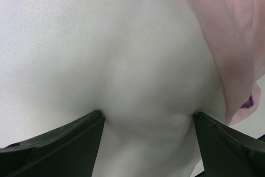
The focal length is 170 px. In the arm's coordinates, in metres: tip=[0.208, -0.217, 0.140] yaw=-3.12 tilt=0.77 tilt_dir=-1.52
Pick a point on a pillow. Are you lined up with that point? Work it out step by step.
Pillow: pixel (107, 58)
Spot straight below the gripper: (148, 114)
Error right in the picture ≈ -0.033 m
Error up in the picture ≈ 0.048 m
Picture right, in the arm's axes = (cos(yaw), sin(yaw)) = (cos(-3.12), sin(-3.12)) = (-1.000, -0.022)
Picture up, in the arm's axes = (-sin(yaw), cos(yaw)) = (0.022, -1.000)
Move = error right × picture right + error up × picture up = -0.033 × (-1.000, -0.022) + 0.048 × (0.022, -1.000) = (0.034, -0.047) m
New position = tip + move = (0.208, -0.217) + (0.034, -0.047) = (0.242, -0.264) m
Distance to move = √(0.034² + (-0.047)²) = 0.058 m
Lined up (within 0.02 m)? 0.058 ≥ 0.02, so no
